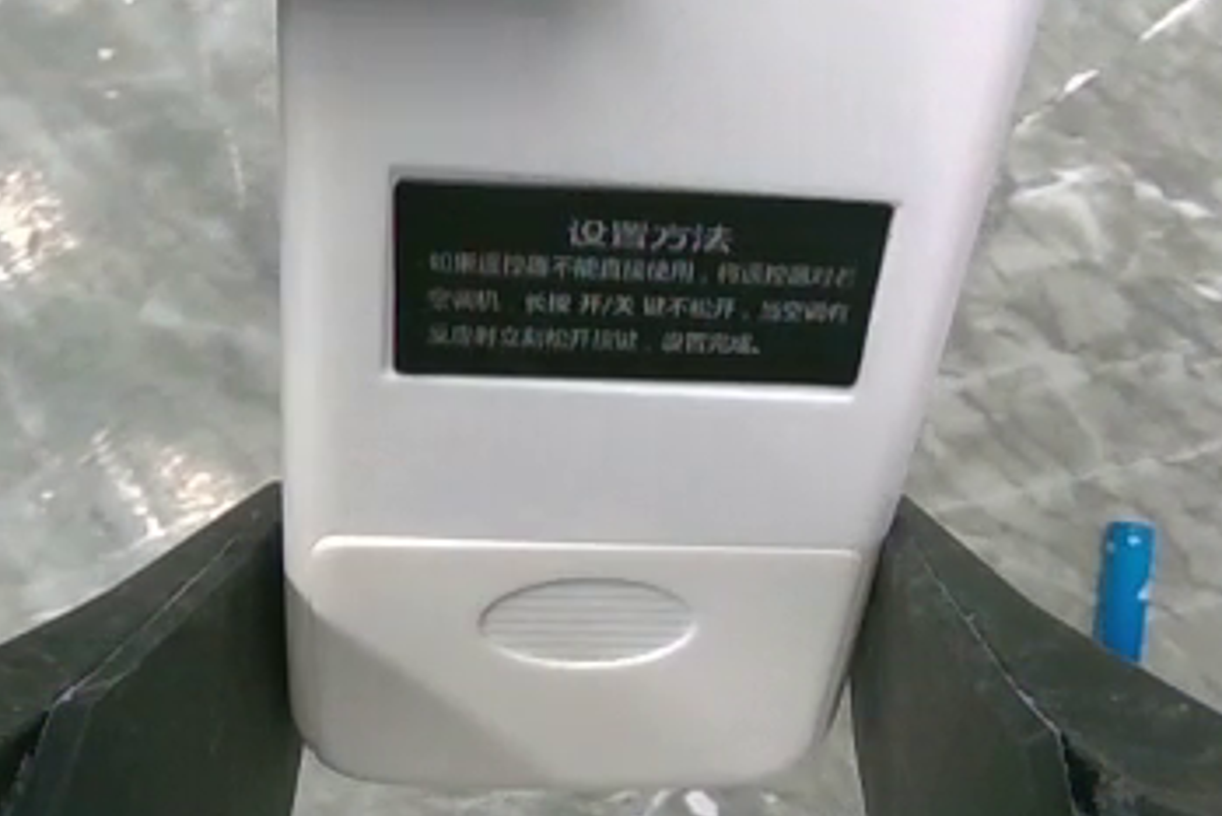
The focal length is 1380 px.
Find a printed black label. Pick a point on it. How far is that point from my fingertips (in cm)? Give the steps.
Where the fingertips would meet: at (578, 517), depth ≈ 14.9 cm
Printed black label: at (519, 281), depth ≈ 10.2 cm
Ahead = object depth − fingertip depth = 10.2 − 14.9 = -4.7 cm
Right of the fingertips ≈ -0.3 cm
Down from the fingertips ≈ -2.3 cm
Straight-line distance = √(ahead² + right² + down²) = √((-4.7)² + (-0.3)² + (-2.3)²) = 5.2 cm
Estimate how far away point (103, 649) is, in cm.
9.6
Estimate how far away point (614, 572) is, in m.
0.12
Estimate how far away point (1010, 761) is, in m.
0.08
